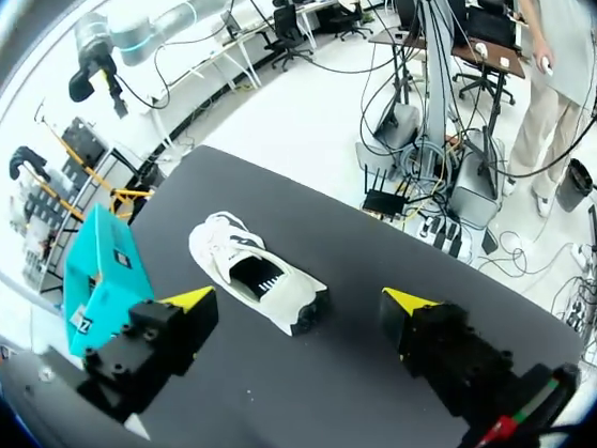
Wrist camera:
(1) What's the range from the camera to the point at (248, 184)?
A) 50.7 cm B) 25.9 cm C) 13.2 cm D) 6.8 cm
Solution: A
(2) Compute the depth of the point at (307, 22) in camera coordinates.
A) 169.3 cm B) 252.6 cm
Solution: B
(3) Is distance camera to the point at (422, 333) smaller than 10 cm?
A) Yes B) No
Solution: A
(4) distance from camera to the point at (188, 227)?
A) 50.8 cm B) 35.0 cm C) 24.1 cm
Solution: A
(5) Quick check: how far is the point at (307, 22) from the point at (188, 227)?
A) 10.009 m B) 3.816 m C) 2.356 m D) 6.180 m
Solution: B
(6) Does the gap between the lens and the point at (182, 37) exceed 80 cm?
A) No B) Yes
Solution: B
